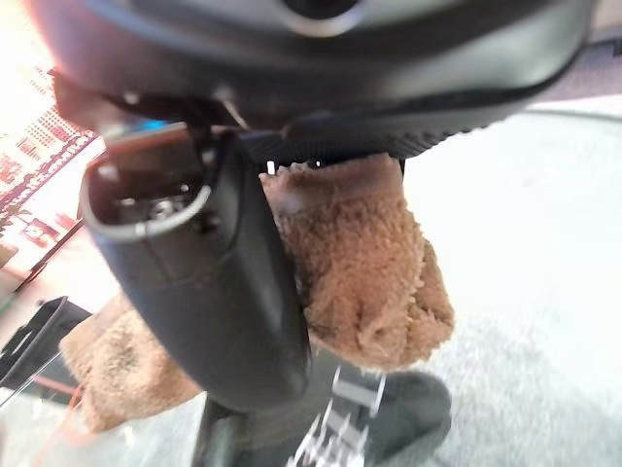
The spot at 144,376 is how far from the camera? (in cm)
11.7 cm.
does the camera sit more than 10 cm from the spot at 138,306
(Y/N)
N.
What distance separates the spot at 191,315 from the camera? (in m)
0.066 m.
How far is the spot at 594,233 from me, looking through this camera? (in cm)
47.2 cm.
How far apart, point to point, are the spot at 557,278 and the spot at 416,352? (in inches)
20.0 in.
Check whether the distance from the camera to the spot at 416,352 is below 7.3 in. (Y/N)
Y.
